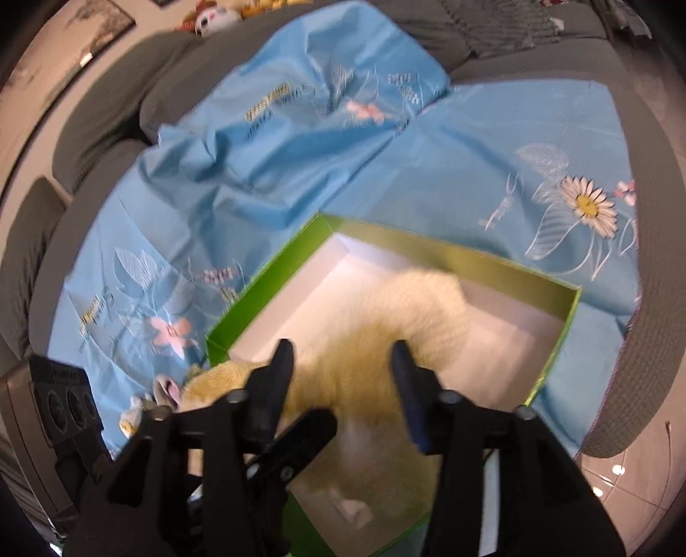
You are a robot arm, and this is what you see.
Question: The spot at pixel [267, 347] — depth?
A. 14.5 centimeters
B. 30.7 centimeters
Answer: B. 30.7 centimeters

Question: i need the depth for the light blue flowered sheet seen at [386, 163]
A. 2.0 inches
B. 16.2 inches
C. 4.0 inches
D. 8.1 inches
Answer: B. 16.2 inches

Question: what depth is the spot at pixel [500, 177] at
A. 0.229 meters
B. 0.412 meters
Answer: A. 0.229 meters

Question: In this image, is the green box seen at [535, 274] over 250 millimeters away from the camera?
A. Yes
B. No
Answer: B. No

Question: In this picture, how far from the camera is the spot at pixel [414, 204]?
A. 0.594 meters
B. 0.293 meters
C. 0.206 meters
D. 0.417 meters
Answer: B. 0.293 meters

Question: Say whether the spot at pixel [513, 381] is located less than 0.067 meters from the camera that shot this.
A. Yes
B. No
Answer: B. No

